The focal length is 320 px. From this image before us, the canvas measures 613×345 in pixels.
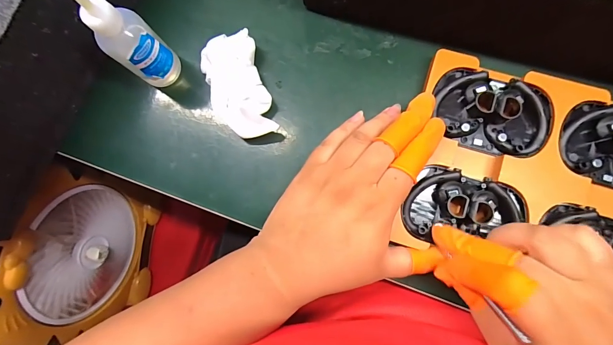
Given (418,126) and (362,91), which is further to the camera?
(362,91)

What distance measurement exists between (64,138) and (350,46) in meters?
0.256

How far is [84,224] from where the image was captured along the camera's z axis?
0.447m

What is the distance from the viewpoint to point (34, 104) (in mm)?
243

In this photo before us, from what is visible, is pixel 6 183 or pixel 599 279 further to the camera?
pixel 6 183

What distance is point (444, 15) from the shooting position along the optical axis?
24.2cm

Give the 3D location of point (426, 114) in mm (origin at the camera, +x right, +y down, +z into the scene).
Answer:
(88, -43, 234)

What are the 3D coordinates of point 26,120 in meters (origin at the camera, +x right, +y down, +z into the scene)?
(-0.211, -0.039, 0.242)

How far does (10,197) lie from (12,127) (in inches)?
2.39

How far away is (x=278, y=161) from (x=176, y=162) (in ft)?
0.290

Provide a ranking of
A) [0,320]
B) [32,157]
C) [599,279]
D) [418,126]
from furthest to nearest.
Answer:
1. [0,320]
2. [32,157]
3. [418,126]
4. [599,279]

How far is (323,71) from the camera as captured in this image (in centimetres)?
27.4

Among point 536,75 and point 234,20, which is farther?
point 234,20

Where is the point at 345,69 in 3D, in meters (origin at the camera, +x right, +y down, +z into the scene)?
(0.033, -0.088, 0.274)

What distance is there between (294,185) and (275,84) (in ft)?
0.305

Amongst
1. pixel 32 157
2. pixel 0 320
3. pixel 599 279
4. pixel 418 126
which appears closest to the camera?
pixel 599 279

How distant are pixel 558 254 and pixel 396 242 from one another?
95 mm

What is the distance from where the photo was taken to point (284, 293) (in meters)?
0.210

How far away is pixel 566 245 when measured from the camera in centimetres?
18.5

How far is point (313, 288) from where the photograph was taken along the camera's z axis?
0.213m

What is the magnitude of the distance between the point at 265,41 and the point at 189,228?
422 mm

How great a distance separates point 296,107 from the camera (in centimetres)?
27.5

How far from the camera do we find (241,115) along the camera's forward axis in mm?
249
